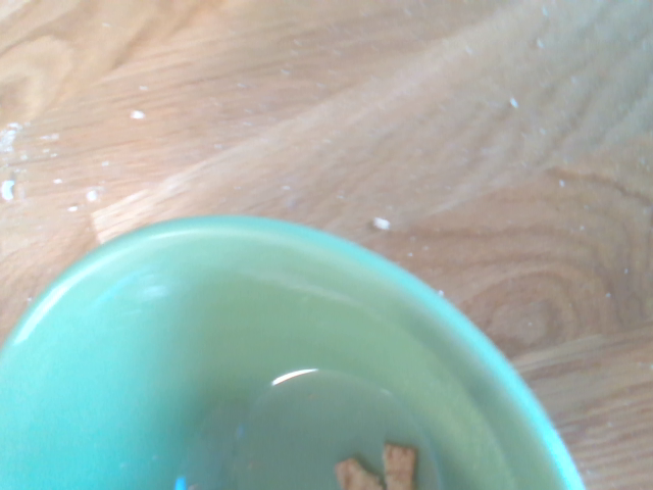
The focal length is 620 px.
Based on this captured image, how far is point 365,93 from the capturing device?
0.678 feet

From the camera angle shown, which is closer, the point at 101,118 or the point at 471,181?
the point at 471,181

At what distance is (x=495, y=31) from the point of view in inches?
7.55

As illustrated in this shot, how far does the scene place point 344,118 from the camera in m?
0.21

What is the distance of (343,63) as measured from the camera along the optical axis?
0.21 metres

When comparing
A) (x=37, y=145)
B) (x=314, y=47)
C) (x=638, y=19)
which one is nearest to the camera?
(x=638, y=19)

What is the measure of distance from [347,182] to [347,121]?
20mm

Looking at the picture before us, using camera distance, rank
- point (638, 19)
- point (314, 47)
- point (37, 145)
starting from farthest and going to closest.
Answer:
point (37, 145)
point (314, 47)
point (638, 19)

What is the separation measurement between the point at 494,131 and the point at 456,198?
0.92 inches

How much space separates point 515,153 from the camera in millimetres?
189

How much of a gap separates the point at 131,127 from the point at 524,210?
0.494 ft

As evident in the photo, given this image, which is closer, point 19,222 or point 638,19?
point 638,19

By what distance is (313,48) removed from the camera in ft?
0.70

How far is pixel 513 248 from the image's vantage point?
18.8cm

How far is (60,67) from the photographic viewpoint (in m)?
0.26

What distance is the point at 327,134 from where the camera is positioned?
0.694 feet

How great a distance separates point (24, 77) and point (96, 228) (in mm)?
76

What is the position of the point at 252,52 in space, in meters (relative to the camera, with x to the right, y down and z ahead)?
(-0.027, -0.067, 0.223)

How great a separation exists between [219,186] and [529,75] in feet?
0.36

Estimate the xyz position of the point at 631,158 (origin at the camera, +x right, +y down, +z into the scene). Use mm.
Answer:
(86, -23, 178)

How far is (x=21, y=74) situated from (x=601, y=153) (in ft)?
0.75

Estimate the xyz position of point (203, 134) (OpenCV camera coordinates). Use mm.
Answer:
(-46, -39, 230)

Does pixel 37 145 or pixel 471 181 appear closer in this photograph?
pixel 471 181
